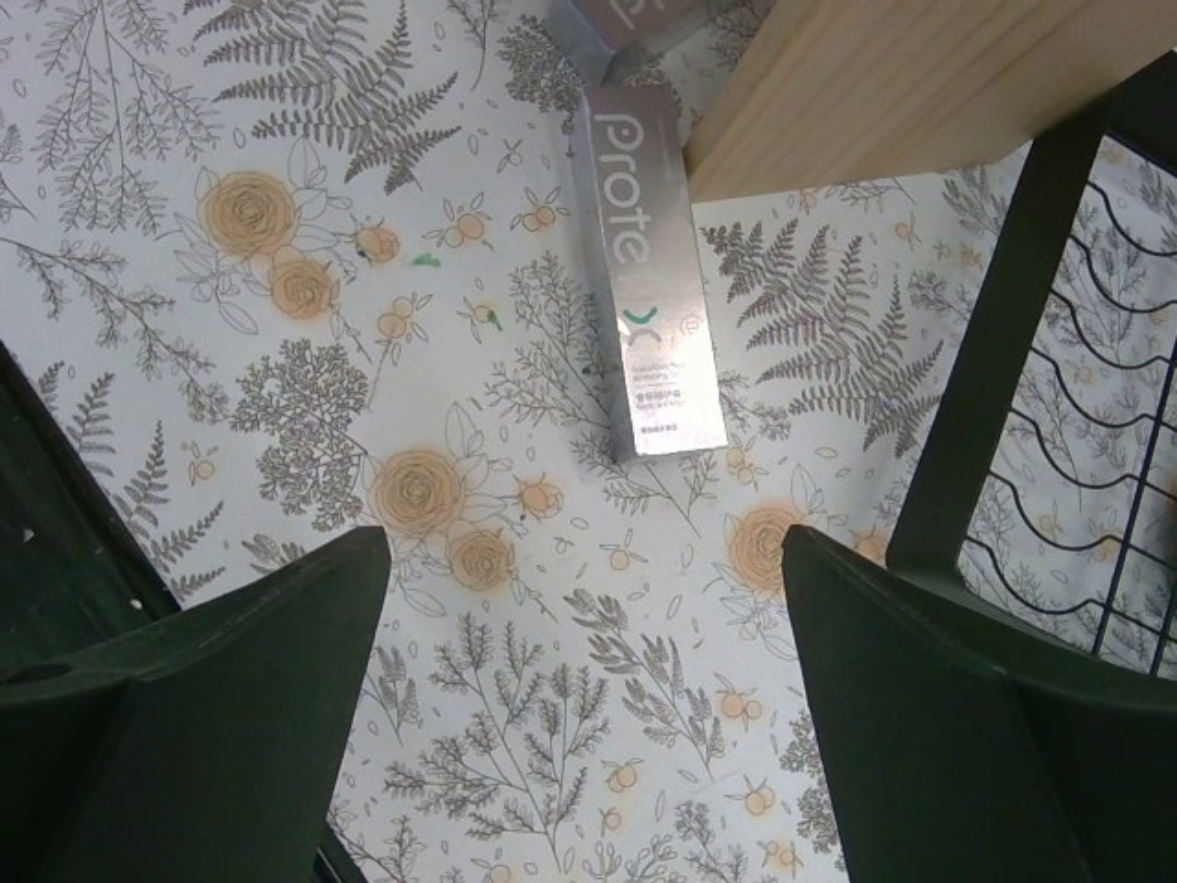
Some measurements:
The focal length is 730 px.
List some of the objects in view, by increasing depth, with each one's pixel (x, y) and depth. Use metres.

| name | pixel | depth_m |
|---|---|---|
| wooden block | [828, 91] | 0.278 |
| silver Protex box | [635, 214] | 0.320 |
| black wire basket | [1045, 477] | 0.390 |

